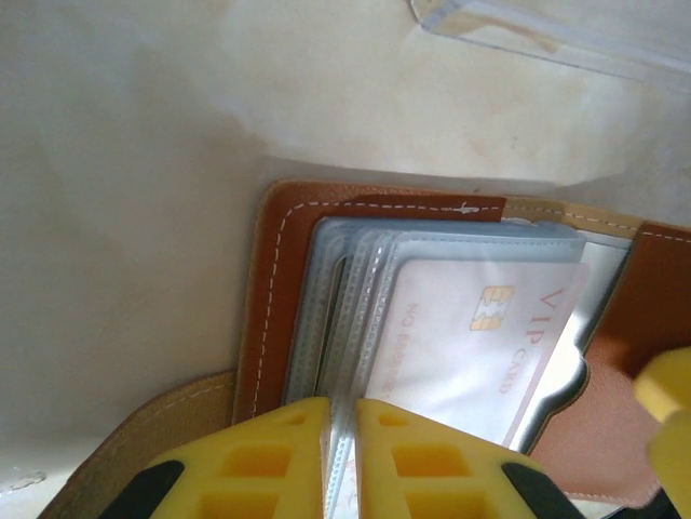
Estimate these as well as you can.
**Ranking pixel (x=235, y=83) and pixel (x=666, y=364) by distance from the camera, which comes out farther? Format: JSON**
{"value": "pixel (x=666, y=364)"}

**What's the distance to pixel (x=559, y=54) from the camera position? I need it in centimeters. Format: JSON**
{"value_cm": 8.9}

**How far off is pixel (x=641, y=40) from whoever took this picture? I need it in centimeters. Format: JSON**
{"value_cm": 9.8}

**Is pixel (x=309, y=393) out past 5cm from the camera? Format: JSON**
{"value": true}

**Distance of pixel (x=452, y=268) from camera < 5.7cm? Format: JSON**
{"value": false}

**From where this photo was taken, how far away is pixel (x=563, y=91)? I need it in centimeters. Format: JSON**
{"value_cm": 9.5}

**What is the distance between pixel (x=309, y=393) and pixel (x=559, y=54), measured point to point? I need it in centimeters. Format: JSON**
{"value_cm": 8.9}

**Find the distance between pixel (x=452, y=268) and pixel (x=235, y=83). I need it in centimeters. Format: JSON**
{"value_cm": 5.3}

